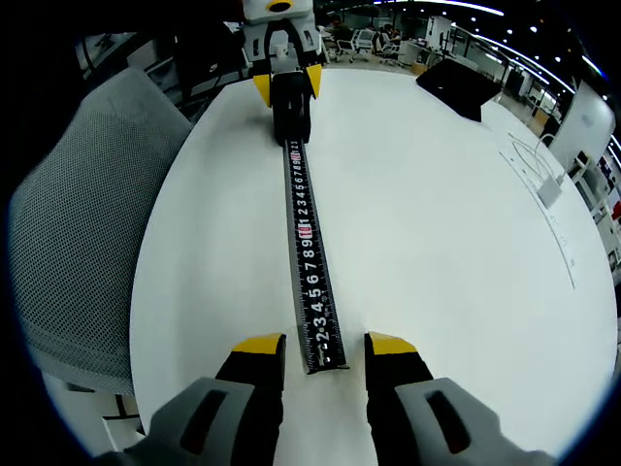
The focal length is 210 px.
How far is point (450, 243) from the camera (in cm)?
16.5
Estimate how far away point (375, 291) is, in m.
0.146
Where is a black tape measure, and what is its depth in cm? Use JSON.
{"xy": [317, 320], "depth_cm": 12.9}
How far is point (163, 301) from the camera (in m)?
0.140
